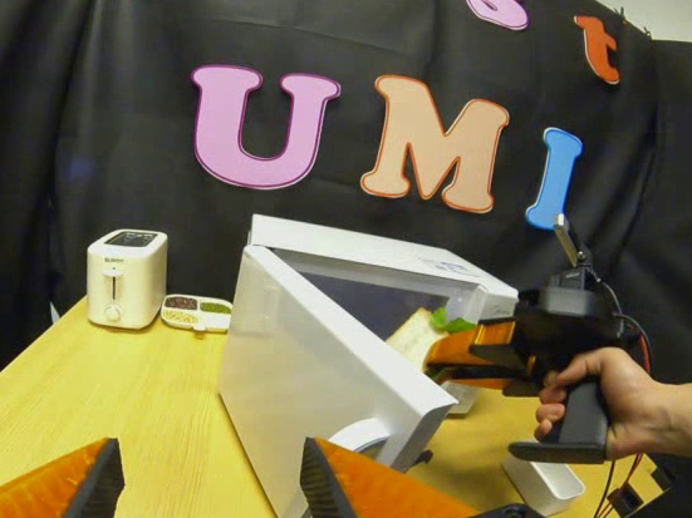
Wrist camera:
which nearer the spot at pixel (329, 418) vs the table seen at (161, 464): the spot at pixel (329, 418)
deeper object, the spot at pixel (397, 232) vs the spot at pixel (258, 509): the spot at pixel (397, 232)
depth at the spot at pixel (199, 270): 84.7 centimeters
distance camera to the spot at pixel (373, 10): 77.3 centimeters
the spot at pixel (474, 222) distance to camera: 93.6 centimeters
